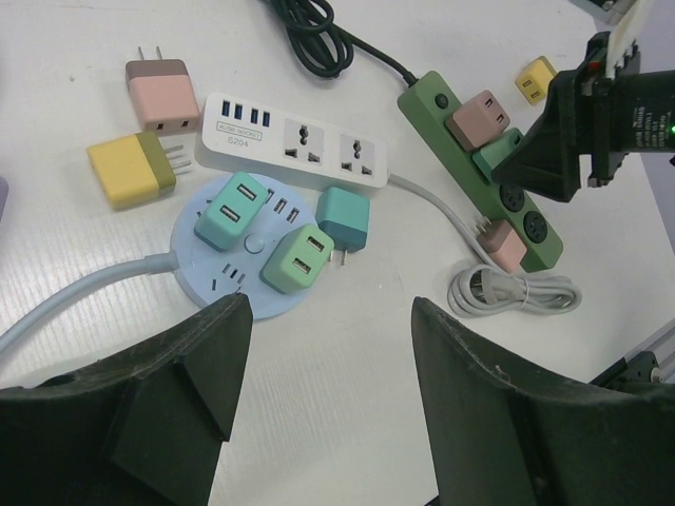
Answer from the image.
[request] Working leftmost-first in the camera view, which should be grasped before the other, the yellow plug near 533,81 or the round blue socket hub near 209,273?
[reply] The round blue socket hub
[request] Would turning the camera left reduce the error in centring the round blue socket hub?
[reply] Yes
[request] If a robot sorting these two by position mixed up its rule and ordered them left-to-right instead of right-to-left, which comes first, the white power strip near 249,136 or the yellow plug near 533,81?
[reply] The white power strip
